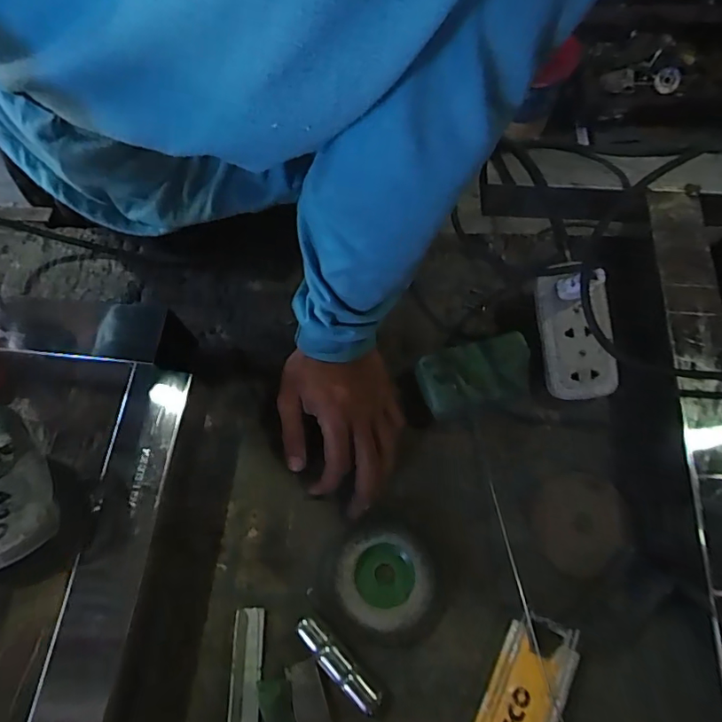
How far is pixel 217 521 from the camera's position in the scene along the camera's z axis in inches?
17.22

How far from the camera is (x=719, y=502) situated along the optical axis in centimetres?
37.8

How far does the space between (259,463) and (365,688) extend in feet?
0.636

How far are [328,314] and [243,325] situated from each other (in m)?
0.140

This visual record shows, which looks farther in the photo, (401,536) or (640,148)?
(640,148)

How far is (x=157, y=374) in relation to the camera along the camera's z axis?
0.404 meters

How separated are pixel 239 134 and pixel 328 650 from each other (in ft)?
1.170

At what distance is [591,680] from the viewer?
1.203ft

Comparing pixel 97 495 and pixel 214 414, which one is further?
pixel 214 414

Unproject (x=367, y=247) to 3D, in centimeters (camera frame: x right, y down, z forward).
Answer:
(0.4, -7.5, 33.6)

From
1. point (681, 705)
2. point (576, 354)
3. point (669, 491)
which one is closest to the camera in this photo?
point (681, 705)

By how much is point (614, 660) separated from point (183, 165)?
47.3 cm

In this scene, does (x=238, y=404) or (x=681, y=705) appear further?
(x=238, y=404)

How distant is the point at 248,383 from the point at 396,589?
0.221 m

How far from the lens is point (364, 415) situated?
0.428 metres

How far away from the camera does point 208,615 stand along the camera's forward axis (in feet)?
1.347

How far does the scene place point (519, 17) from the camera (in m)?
0.205

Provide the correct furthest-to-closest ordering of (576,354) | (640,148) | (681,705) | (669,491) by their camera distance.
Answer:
1. (640,148)
2. (576,354)
3. (669,491)
4. (681,705)

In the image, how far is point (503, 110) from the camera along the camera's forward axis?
250mm

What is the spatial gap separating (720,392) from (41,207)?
0.685 meters

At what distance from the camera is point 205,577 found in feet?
1.378

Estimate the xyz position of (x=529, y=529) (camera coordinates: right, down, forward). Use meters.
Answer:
(0.139, 0.139, 0.418)

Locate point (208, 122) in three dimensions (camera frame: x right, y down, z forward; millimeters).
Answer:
(-77, -120, 256)
